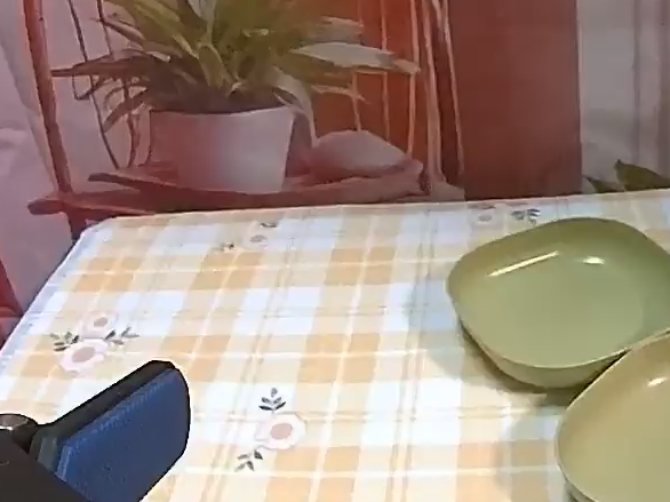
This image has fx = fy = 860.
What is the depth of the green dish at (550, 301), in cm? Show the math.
Physical size: about 14.4 cm
Edge pixels: (479, 346), (653, 242)
Apparent size = sqrt((653 - 479)^2 + (346 - 242)^2) = 203 px
Distance from the camera = focal length * physical size / apparent size = 860 * 14.4 / 203 = 61.0 cm
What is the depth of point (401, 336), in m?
0.58
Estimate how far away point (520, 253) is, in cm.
61.5
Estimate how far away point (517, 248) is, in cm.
61.5
